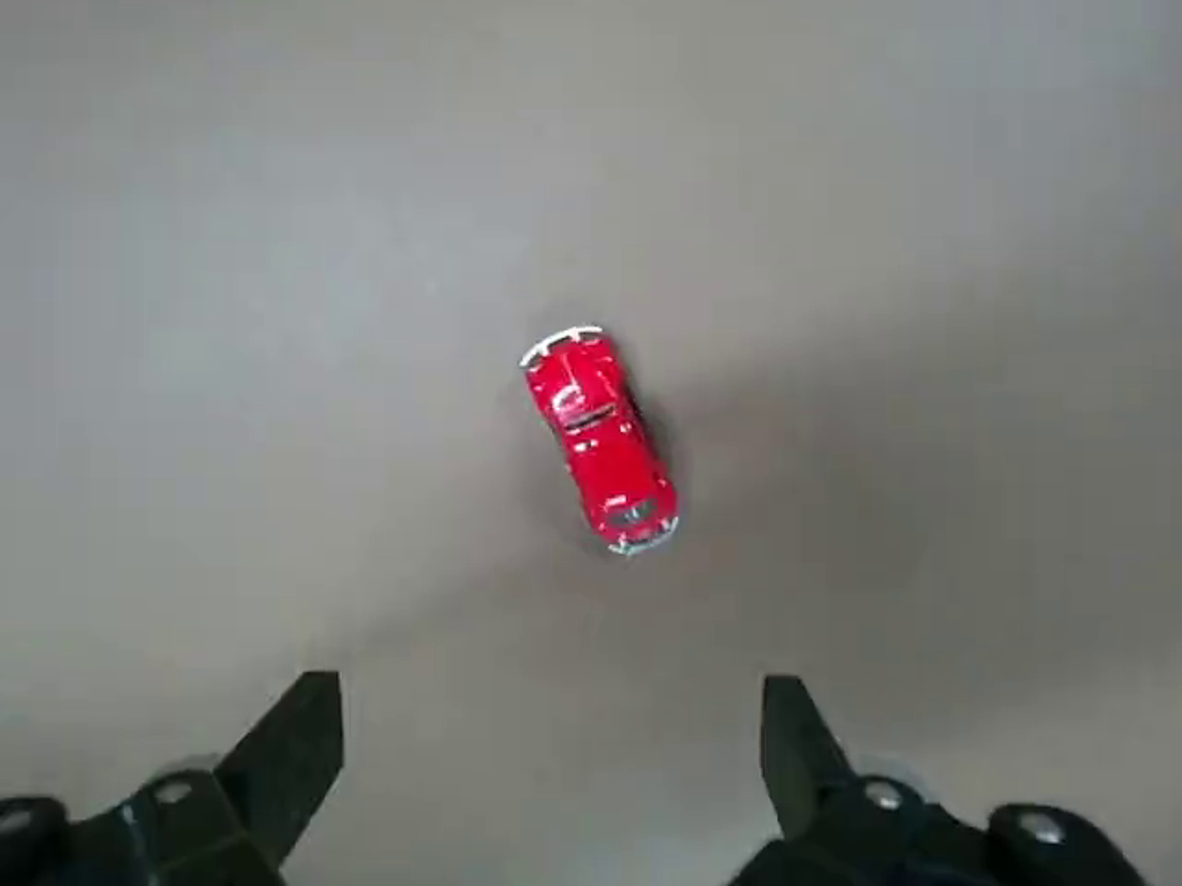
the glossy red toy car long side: 118 millimetres
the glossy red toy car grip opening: 41 millimetres
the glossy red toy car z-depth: 345 millimetres
